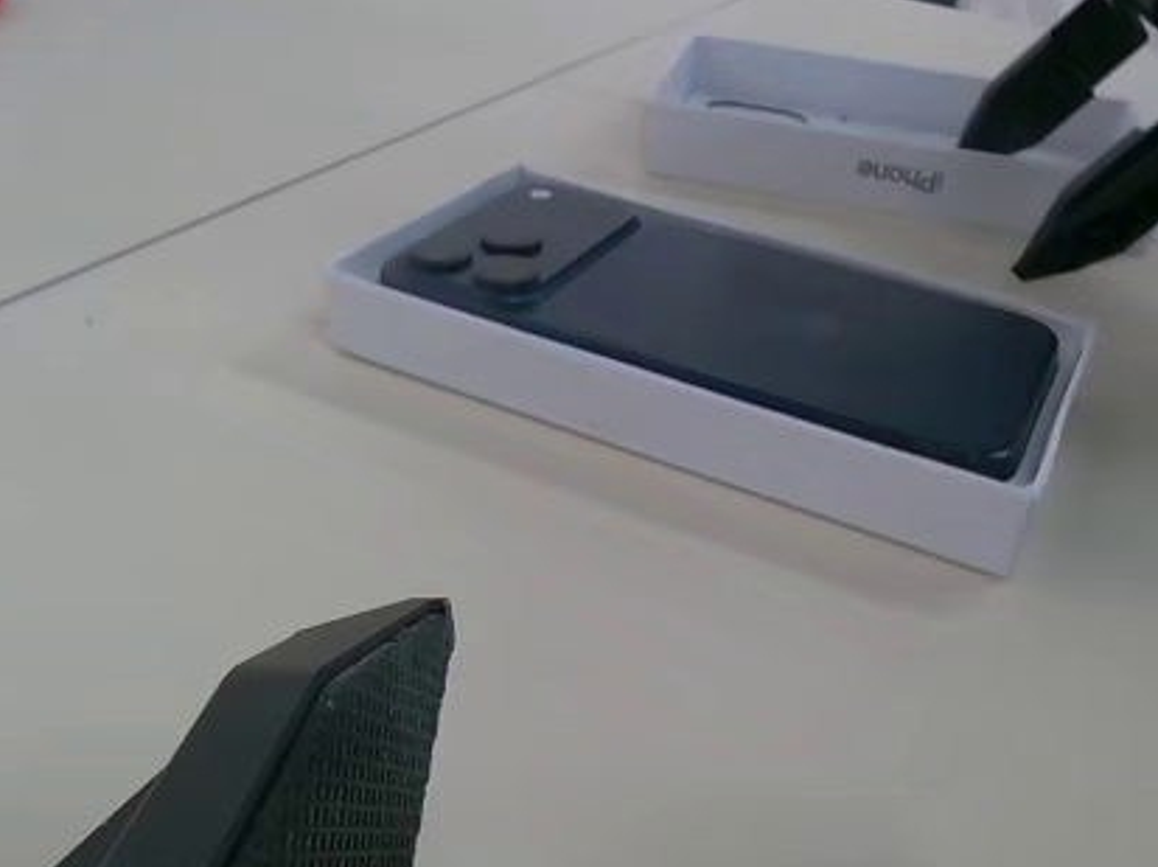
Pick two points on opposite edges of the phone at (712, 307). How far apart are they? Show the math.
True span ≈ 15.9 cm
Endpoints: (443, 225), (1041, 407)
Apparent span = sqrt((1041 - 443)^2 + (407 - 225)^2) = 625 px
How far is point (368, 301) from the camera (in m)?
0.260
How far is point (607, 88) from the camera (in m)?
0.461
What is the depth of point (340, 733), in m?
0.075
